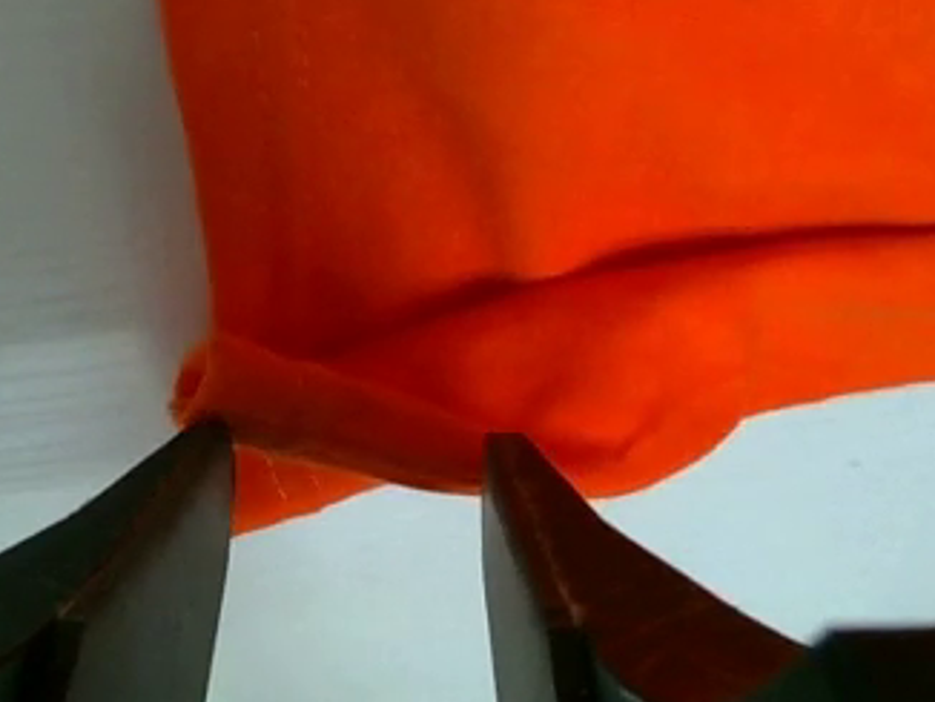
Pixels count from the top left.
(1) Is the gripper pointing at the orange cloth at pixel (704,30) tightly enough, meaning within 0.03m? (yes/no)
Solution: No.
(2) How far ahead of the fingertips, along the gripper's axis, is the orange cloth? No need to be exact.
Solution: 0.04m or so.
